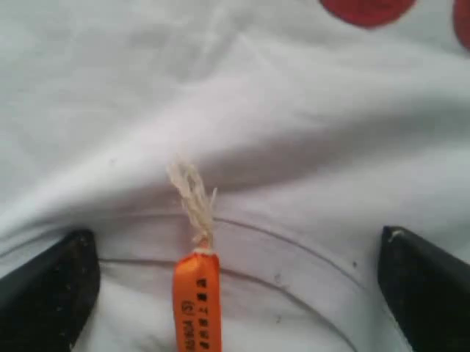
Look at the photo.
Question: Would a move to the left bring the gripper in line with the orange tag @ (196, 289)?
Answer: Yep

